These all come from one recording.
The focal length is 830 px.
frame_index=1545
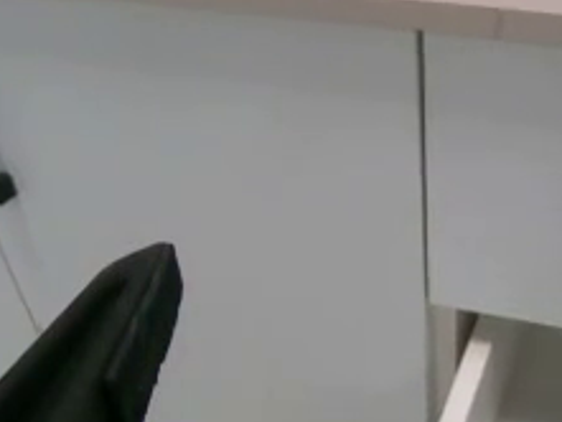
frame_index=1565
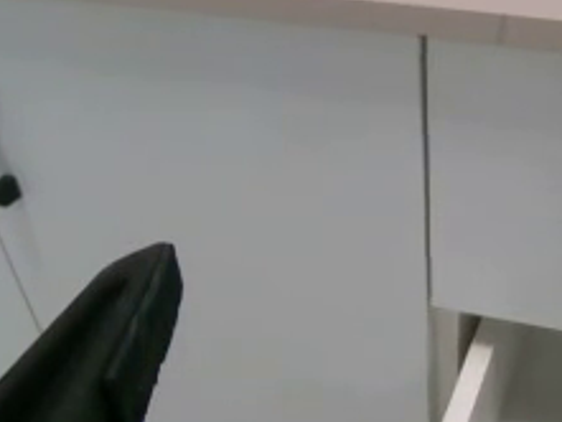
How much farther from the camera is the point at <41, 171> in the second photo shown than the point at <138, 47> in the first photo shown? 106mm
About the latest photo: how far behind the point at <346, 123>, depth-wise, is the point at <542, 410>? Approximately 155mm
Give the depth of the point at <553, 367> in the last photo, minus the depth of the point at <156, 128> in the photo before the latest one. 122mm
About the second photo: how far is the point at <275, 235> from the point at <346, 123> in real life Approximately 115mm
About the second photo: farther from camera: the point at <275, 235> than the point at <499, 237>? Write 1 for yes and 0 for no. 1
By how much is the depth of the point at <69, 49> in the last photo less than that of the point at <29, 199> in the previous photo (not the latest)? 101mm
